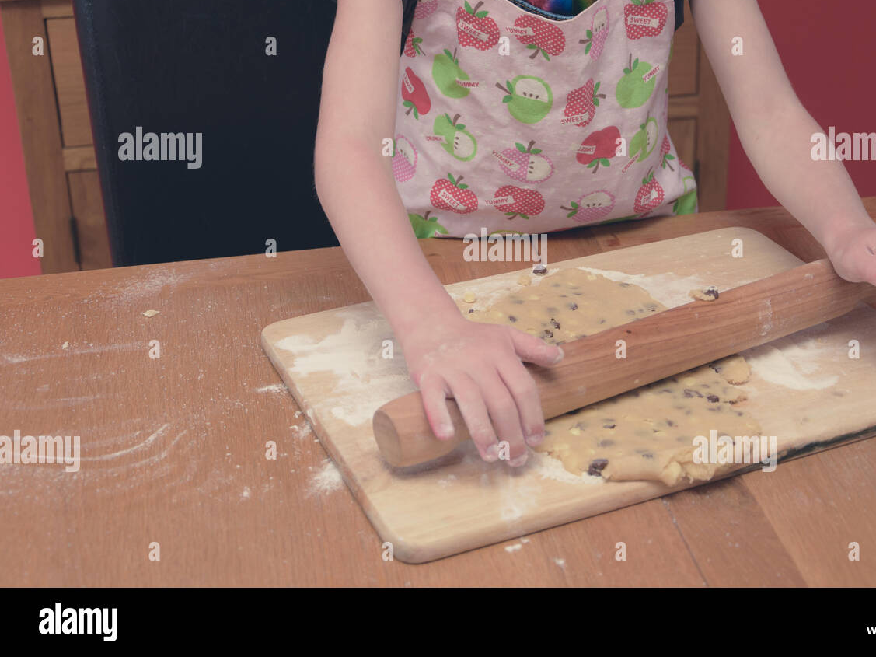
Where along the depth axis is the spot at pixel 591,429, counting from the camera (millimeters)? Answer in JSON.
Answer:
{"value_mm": 1056}
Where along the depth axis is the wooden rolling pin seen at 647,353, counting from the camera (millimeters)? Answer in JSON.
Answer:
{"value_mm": 1077}
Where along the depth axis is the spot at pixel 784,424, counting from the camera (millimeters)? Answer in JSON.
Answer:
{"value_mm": 1055}
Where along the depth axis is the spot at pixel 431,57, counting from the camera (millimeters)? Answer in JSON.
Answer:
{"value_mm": 1342}
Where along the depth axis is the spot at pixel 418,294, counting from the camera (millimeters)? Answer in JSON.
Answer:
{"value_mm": 1063}
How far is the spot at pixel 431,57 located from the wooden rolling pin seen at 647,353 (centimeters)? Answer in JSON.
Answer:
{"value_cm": 40.2}
